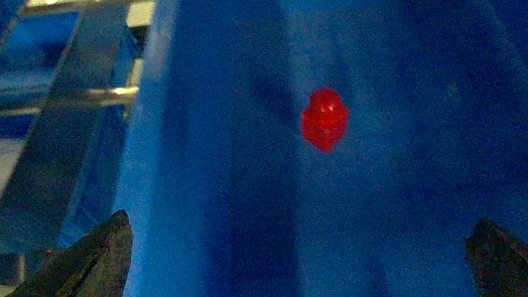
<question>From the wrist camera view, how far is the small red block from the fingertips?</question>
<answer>25.8 centimeters.</answer>
